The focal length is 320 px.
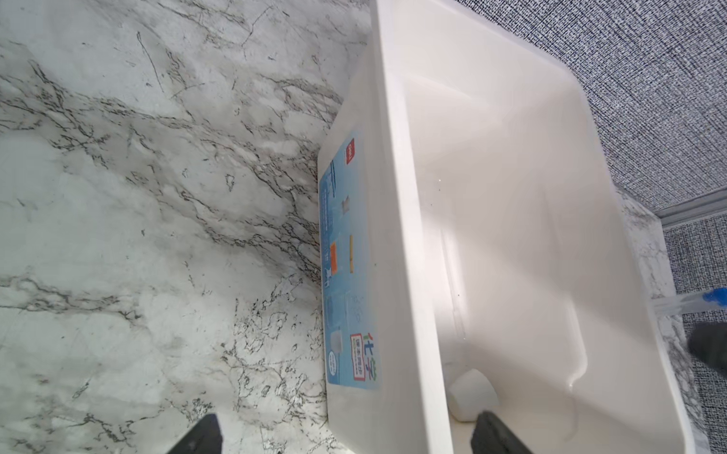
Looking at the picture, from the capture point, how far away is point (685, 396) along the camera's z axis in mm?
604

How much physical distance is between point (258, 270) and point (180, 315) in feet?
0.238

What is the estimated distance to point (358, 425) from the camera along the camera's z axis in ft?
0.693

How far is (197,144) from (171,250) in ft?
0.324

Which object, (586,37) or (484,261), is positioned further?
(586,37)

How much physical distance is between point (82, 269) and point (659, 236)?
3.355 feet

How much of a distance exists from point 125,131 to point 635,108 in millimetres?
798

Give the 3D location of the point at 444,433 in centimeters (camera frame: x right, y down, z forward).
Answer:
(3.4, 8.3, 13.5)

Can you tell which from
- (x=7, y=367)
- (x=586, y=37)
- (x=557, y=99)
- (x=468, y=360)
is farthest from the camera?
(x=586, y=37)

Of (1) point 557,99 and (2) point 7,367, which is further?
(1) point 557,99

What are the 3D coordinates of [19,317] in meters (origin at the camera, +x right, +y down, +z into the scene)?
(-0.229, 0.057, 0.198)

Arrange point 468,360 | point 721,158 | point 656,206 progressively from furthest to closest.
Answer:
point 656,206, point 721,158, point 468,360

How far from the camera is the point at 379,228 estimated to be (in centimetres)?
19.6

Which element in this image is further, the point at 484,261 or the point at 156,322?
the point at 484,261

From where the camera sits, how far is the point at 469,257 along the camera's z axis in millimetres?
401

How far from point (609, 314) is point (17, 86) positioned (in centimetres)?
50.2

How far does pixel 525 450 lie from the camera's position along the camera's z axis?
2.95 inches

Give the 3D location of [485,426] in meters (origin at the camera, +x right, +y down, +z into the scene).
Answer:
(0.033, 0.051, 0.086)

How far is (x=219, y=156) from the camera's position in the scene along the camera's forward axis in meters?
0.305

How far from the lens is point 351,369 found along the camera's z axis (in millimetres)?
229

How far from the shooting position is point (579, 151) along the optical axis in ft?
1.018

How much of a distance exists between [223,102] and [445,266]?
304 mm

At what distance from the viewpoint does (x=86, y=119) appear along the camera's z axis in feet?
0.846
